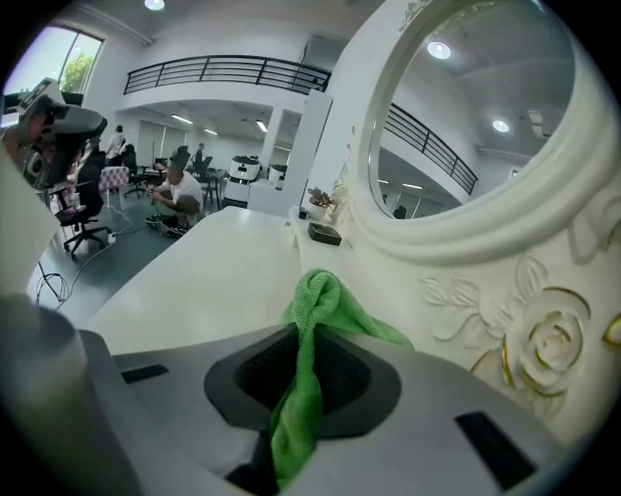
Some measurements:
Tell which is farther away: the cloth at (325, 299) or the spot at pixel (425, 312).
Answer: the spot at pixel (425, 312)
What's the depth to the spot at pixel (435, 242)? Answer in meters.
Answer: about 0.127 m
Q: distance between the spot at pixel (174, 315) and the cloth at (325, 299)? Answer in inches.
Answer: about 8.9 in
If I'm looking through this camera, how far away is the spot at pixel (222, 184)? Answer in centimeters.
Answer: about 263.5 cm
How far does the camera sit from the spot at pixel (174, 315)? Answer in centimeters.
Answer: about 16.5 cm
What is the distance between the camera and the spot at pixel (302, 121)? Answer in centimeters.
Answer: about 130.0 cm
